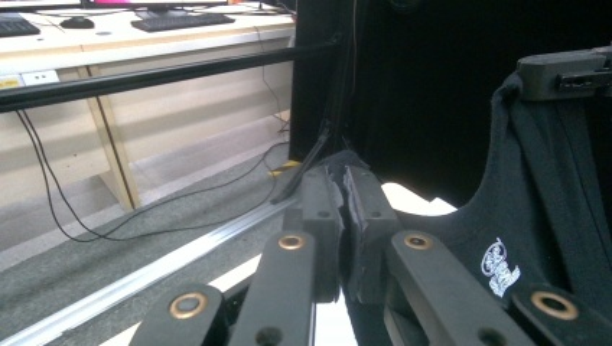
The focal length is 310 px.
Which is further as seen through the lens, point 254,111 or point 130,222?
point 254,111

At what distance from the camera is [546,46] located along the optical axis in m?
0.927

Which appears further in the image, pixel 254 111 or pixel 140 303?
pixel 254 111

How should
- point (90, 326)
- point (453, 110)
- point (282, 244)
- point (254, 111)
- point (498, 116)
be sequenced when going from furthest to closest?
point (254, 111), point (453, 110), point (90, 326), point (498, 116), point (282, 244)

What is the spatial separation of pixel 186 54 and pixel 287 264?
4.517 ft

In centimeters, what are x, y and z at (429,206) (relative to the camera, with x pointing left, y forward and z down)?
(-22.7, 57.8, 6.3)

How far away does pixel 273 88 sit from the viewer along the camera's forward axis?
171.5 centimetres

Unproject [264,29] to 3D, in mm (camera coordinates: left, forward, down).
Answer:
(195, 1454, -669)

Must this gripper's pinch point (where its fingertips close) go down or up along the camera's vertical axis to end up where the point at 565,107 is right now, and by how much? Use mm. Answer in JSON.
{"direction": "up", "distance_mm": 47}

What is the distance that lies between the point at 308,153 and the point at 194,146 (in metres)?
0.740

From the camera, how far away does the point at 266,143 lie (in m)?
2.006

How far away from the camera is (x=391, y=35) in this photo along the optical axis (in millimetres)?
1279

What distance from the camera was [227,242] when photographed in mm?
1333

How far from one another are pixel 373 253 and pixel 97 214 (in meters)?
1.638

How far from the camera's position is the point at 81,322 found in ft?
3.285

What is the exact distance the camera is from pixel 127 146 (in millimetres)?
1294

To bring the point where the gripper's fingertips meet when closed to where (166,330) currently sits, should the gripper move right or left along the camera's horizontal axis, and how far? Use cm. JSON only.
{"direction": "left", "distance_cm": 3.2}

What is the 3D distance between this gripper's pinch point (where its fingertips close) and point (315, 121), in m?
1.455

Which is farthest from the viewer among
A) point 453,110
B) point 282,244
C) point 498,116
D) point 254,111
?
point 254,111

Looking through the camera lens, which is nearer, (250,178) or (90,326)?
(90,326)

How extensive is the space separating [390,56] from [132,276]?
1.336 meters

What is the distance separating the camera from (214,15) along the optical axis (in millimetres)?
1490

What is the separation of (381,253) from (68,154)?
1388 mm

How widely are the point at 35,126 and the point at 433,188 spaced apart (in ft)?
4.938

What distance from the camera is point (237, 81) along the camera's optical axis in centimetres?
153.1

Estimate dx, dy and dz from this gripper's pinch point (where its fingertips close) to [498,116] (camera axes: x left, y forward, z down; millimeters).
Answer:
(-104, 70, -41)

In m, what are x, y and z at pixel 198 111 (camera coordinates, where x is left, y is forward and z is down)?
(0.505, 1.459, -0.286)
